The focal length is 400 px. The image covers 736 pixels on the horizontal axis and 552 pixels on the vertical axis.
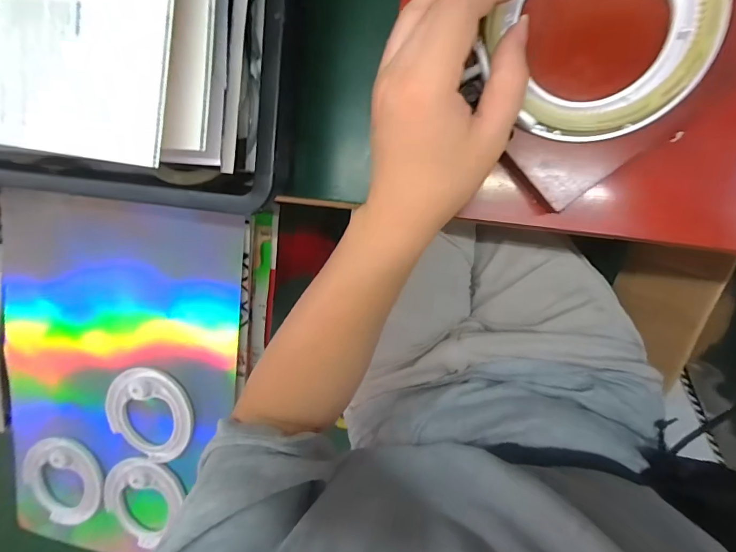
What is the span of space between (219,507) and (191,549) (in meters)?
0.027

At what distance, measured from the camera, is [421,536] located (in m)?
0.294

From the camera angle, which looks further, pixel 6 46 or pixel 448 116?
pixel 6 46

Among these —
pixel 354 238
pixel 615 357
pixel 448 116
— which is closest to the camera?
pixel 448 116

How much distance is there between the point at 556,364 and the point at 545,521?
0.219 meters

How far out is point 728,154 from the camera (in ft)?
0.934

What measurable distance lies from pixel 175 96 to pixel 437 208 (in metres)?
0.168

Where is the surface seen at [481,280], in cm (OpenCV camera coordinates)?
(14.4, 0.6, 50.6)

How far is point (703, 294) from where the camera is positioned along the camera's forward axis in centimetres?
67.7

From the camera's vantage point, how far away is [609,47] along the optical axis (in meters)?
0.246

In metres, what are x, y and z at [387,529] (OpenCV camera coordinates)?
(0.015, 0.192, 0.302)

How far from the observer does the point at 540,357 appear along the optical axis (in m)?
0.439

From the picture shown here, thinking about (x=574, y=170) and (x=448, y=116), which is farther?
(x=574, y=170)

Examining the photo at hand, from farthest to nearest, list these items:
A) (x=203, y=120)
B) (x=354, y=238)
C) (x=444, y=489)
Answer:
(x=444, y=489) → (x=354, y=238) → (x=203, y=120)

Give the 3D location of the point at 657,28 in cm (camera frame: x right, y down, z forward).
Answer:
(17.0, -14.6, 23.5)

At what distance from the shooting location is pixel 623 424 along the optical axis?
0.429 metres

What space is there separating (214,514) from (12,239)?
608mm

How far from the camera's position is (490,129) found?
0.234m

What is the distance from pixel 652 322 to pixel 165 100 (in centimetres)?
83.4

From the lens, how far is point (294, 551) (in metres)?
0.259

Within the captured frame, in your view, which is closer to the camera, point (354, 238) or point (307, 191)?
point (354, 238)

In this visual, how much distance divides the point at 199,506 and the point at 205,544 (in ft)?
0.092

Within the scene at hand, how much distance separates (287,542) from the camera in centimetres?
26.3
